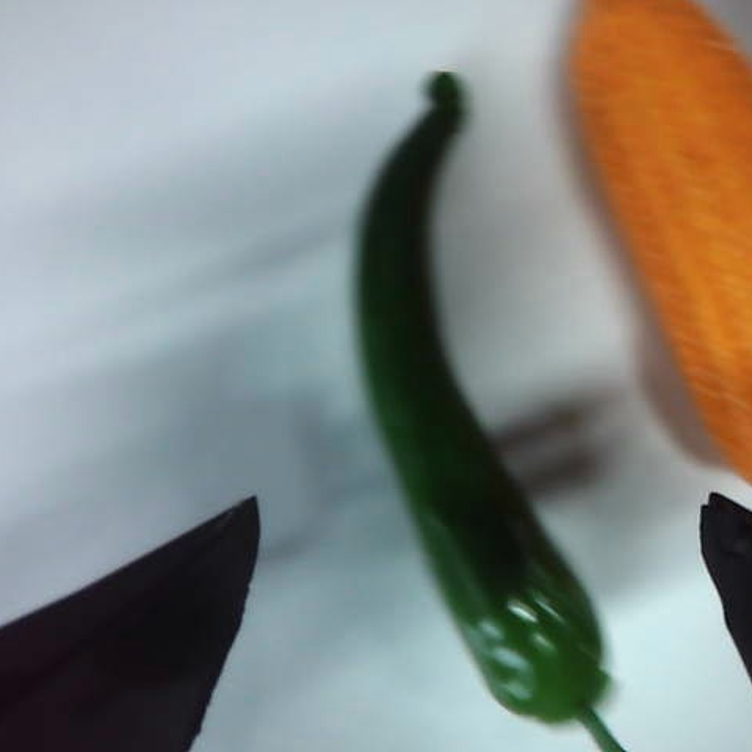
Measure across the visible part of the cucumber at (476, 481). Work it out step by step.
Actual size ~ 14.4 cm
Opposite edges: (392, 152), (538, 721)
Size in pixels = sqrt((538 - 392)**2 + (721 - 152)**2) = 587 px
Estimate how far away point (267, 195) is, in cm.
20.0
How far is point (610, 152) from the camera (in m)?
0.172
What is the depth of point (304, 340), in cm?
19.8
